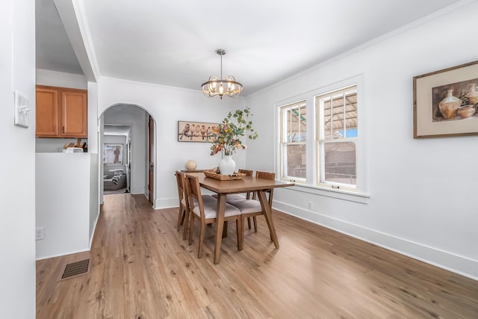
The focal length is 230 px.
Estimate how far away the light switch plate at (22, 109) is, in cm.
87.0
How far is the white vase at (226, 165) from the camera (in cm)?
301.4
